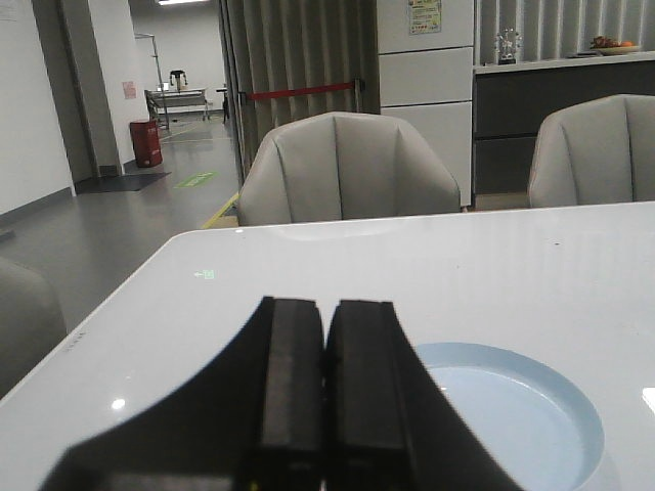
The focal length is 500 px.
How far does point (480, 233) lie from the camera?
79.9 cm

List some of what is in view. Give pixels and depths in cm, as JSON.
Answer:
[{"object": "plate", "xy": [522, 410], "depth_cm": 39.8}]

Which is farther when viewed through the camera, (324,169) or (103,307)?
(324,169)

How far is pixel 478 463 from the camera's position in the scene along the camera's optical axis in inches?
2.75

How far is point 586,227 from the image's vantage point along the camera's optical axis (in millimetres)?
783

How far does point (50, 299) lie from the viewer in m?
0.744

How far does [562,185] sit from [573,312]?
549 mm

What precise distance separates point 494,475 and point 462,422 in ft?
0.037

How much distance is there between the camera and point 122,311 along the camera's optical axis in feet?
2.096

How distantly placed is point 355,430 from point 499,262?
65.2 centimetres

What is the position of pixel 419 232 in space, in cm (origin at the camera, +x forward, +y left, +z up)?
(83.0, -15.0, -1.6)

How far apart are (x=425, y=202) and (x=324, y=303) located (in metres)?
0.568

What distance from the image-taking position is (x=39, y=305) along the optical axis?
28.56 inches

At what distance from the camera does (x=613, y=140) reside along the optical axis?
1.053m

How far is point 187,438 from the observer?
67mm

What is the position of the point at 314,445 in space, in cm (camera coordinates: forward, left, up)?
(7.3, 0.2, -3.2)

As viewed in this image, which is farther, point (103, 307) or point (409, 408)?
point (103, 307)

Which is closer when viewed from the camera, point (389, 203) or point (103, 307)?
point (103, 307)
